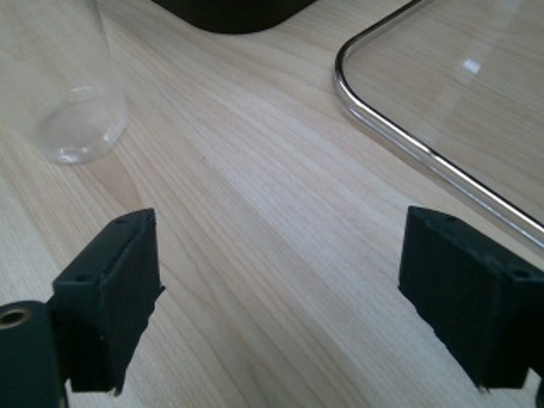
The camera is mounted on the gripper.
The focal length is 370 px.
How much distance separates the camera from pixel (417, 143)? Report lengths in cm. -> 17.1 centimetres
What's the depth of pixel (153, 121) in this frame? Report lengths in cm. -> 18.5 centimetres
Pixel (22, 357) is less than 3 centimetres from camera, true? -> no
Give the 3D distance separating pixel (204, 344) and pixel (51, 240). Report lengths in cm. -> 7.9 centimetres
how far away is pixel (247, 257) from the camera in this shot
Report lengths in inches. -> 5.8 inches
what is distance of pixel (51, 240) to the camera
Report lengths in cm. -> 14.9 centimetres
